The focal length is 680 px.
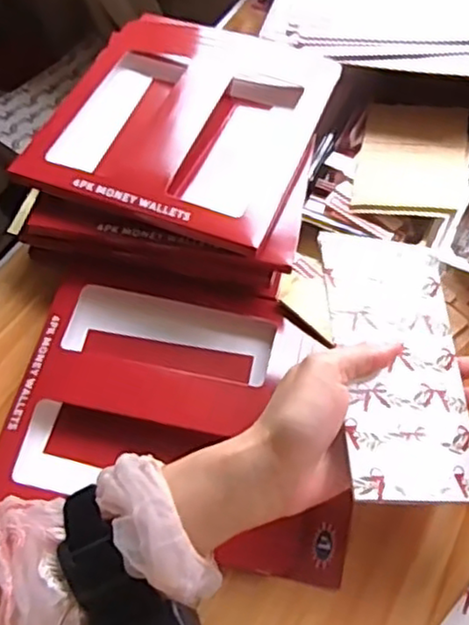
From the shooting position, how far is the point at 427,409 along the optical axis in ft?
1.34

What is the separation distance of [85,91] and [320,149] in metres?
0.20

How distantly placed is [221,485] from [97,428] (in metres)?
0.15

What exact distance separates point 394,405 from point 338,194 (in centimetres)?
21.0

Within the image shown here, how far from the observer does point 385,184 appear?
54.6 centimetres

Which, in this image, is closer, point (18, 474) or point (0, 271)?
point (18, 474)

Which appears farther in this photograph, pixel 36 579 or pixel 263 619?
pixel 263 619

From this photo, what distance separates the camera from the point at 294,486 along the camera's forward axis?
36.8 centimetres

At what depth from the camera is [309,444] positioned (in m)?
0.36

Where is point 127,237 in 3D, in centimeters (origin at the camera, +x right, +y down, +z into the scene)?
(-7.9, -5.5, 50.1)

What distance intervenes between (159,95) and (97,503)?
35.8 cm

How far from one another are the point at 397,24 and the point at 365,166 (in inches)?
5.19

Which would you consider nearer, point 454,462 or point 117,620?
point 117,620

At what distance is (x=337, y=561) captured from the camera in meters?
0.41

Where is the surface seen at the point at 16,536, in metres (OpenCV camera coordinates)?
(-0.113, 0.116, 0.342)

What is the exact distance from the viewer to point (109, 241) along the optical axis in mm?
501

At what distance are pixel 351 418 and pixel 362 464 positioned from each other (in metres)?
0.03

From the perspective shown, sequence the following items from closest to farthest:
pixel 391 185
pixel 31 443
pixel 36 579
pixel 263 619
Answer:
pixel 36 579, pixel 263 619, pixel 31 443, pixel 391 185

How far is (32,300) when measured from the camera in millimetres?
516

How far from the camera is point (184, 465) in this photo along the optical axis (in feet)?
1.21

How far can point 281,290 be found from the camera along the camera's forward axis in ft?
1.68

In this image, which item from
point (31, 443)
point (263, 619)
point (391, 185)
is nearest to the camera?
point (263, 619)

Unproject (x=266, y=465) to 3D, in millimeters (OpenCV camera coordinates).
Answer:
(17, 83, 360)
